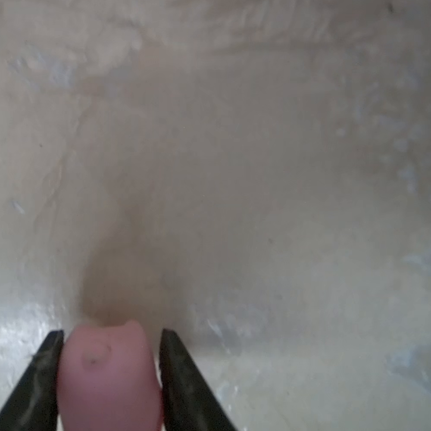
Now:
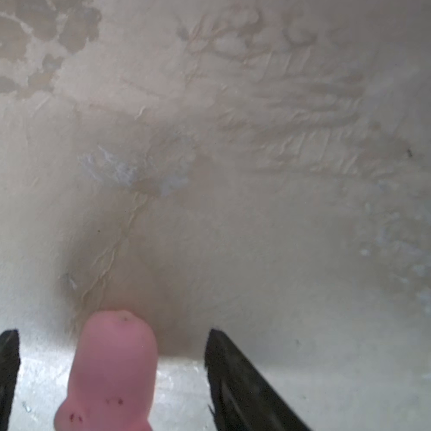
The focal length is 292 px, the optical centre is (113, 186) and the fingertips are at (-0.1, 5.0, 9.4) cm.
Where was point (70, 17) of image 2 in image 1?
out of view
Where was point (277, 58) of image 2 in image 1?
out of view
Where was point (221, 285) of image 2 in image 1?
[183, 189]
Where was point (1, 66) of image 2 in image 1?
out of view
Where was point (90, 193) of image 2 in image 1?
[26, 102]
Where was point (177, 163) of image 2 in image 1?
[122, 53]
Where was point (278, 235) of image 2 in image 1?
[244, 124]
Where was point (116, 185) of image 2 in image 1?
[54, 89]
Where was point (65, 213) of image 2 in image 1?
[0, 129]
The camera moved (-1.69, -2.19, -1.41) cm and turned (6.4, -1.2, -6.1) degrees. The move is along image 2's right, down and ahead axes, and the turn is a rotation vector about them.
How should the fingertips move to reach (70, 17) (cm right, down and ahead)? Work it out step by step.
Match in image 1: out of view, so can't triangulate
Estimated depth ≈ 12.2 cm
Right of the camera ≈ -1.8 cm
Down from the camera ≈ -6.6 cm
Offset = (right, down, depth) − fingertips = (-1.8, -6.6, 12.2) − (-0.1, 5.0, 9.4) = (-1.7, -11.6, 2.8) cm
Between the fingers? no
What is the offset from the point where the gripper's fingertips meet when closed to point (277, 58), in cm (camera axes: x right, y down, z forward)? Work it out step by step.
Match in image 1: out of view, so can't triangulate
Estimated depth ≈ 11.6 cm
Right of the camera ≈ 6.5 cm
Down from the camera ≈ -4.8 cm
Offset = (right, down, depth) − fingertips = (6.5, -4.8, 11.6) − (-0.1, 5.0, 9.4) = (6.6, -9.8, 2.2) cm
Between the fingers? no
